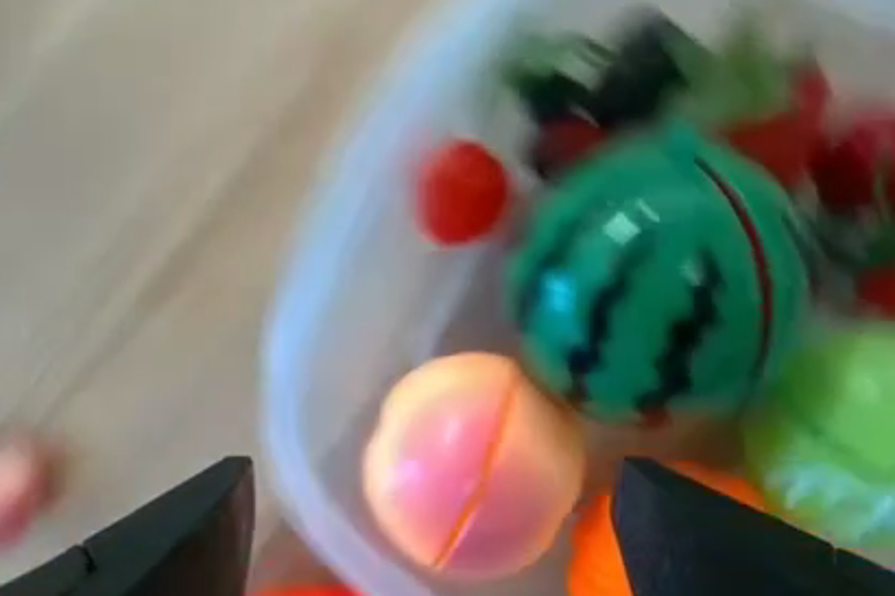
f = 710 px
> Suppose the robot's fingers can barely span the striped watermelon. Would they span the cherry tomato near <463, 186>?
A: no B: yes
B
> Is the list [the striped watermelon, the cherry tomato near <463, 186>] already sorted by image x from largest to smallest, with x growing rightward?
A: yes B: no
A
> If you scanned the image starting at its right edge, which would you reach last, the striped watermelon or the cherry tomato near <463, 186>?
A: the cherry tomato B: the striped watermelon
A
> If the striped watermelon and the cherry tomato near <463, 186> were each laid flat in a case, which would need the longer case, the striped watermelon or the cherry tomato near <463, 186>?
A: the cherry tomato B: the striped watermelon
B
